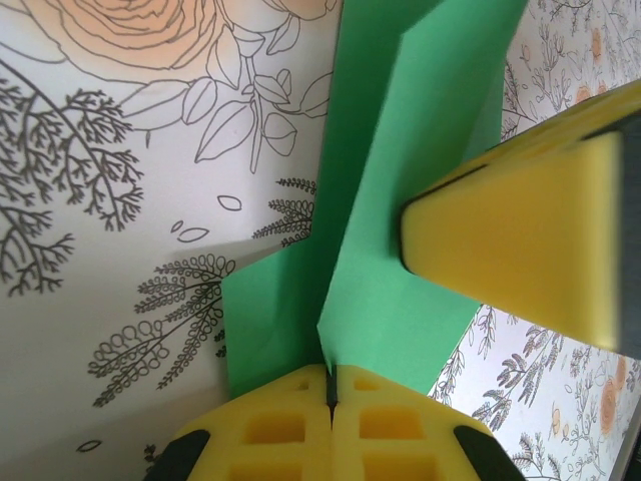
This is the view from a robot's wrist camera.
In the actual world, the point at (517, 68) is how far from the point at (38, 173) in cm? No need to be exact. The distance is about 18 cm.
What distance separates the point at (517, 68) from the camera in cm? No need to be exact. Roughly 17 cm.
Quick one: depth of the point at (38, 173) in cm? No need to be exact. Close to 6 cm.
